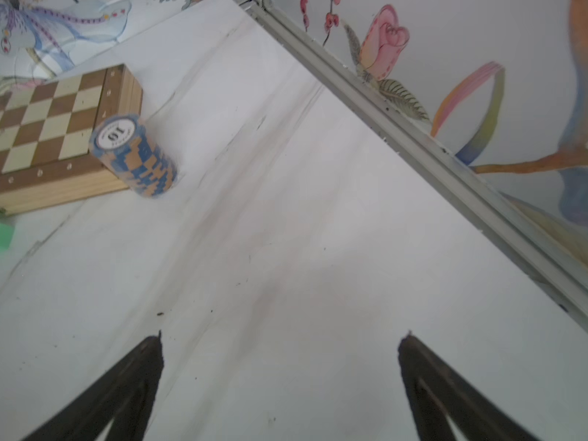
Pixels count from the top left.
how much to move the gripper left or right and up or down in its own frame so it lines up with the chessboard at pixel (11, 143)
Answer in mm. Left by 238 mm, then up by 41 mm.
